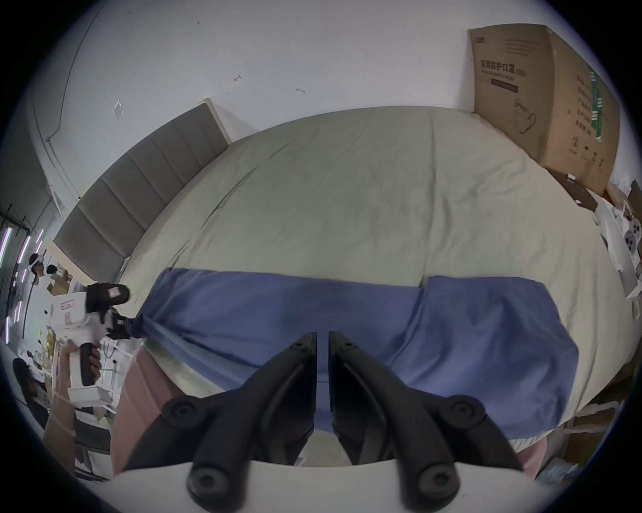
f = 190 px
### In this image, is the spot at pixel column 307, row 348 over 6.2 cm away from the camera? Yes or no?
Yes.

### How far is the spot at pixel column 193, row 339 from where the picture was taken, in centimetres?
21.5 cm.

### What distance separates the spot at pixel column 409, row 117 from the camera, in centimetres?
55.0 cm.

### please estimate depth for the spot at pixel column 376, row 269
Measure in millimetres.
224 mm.

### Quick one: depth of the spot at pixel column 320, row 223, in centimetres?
29.9 cm.

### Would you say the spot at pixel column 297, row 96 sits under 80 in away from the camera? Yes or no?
Yes.

